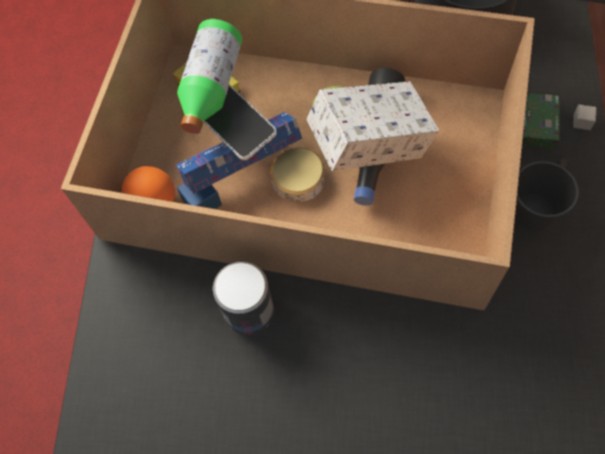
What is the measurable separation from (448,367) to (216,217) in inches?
15.38

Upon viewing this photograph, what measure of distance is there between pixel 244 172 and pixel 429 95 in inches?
13.38

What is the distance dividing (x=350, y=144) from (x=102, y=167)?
37.8 centimetres

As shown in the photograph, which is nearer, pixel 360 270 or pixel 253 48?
pixel 360 270

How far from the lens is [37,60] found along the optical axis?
2417 mm

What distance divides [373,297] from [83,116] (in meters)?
1.566

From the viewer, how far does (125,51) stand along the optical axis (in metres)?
1.074

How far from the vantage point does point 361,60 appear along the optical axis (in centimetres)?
120.4

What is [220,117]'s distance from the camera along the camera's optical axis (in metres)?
1.080

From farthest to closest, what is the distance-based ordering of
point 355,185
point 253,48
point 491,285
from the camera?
point 253,48 > point 355,185 > point 491,285

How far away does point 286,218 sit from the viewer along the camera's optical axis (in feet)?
3.656

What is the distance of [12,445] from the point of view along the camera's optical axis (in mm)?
1873

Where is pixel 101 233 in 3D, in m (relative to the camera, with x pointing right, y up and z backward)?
(-0.309, -0.009, -1.089)

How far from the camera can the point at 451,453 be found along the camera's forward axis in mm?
958

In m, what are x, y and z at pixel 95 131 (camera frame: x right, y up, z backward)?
(-0.299, 0.137, -1.019)

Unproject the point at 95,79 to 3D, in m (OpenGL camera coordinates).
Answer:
(-0.691, 0.492, -2.369)

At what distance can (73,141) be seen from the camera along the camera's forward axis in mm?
2270

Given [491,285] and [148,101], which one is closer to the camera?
[491,285]

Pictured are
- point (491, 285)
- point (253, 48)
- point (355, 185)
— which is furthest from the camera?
point (253, 48)

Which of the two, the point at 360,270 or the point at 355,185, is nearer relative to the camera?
the point at 360,270

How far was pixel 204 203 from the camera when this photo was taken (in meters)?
1.090

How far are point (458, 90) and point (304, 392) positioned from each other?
0.568 meters

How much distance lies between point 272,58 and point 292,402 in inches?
23.61
